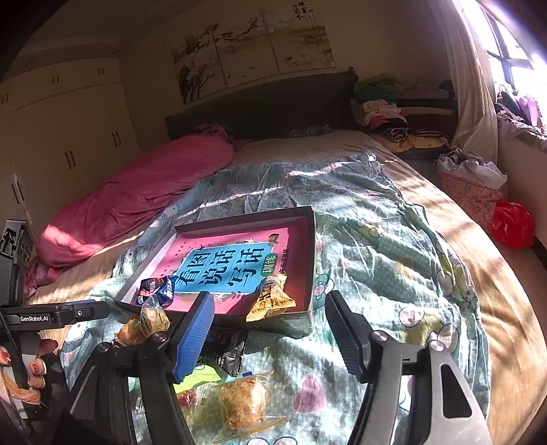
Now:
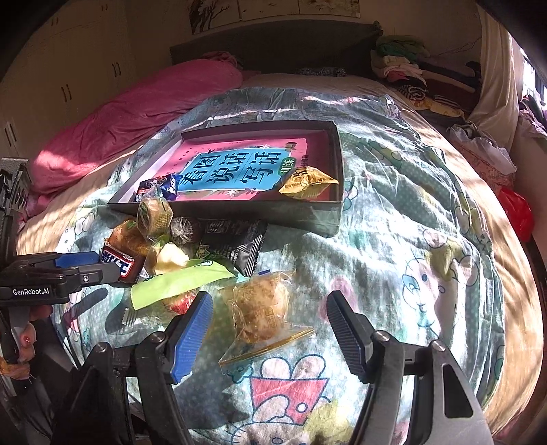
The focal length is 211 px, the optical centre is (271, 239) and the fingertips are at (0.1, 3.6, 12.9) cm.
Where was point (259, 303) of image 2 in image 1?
[239, 402]
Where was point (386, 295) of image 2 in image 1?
[352, 387]
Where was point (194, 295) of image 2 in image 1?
[191, 393]
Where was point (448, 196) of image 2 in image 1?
[427, 264]
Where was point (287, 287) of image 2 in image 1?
[264, 386]
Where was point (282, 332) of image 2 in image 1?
[259, 422]
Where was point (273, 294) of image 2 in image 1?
[250, 395]
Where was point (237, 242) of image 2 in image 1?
[222, 350]
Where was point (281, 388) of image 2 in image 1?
out of view
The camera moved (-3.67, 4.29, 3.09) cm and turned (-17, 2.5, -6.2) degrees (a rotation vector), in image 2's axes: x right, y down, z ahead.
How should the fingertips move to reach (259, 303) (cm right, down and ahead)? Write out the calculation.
In image 1: (239, 402)
Lens distortion: too large to triangulate
Depth ≈ 13.4 cm
Right of the camera = (x - centre x) × depth / focal length = (259 - 271) × 13.4 / 211 = -0.8 cm
Down from the camera = (y - centre y) × depth / focal length = (303 - 239) × 13.4 / 211 = 4.1 cm
Offset = (right, down, depth) - fingertips = (-0.8, 4.1, 13.4) - (0.1, 3.6, 12.9) = (-0.9, 0.5, 0.5) cm
Between the fingers? yes
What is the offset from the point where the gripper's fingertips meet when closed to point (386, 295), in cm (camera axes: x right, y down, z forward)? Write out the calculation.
In image 1: (352, 387)
Lens distortion: significant, but it mostly cancels in the depth
With the camera's turn undone = (352, 387) rotated by (17, -2.5, 6.2) degrees = (320, 312)
Parallax in x = 320 - 386 = -66 px
Pixels from centre = 320 - 271 = 49 px
Depth = (focal length × move right - pixels from centre × move ahead) / parallax = (211 × (-3.67) - 49 × 3.09) / (-66) = (-774.37 - 151.41) / (-66) = -925.78 / (-66) = 14.0 cm
Right of the camera ≈ 8.9 cm
Down from the camera ≈ 4.3 cm
Offset = (right, down, depth) - fingertips = (8.9, 4.3, 14.0) - (0.1, 3.6, 12.9) = (8.8, 0.7, 1.1) cm
Between the fingers? no
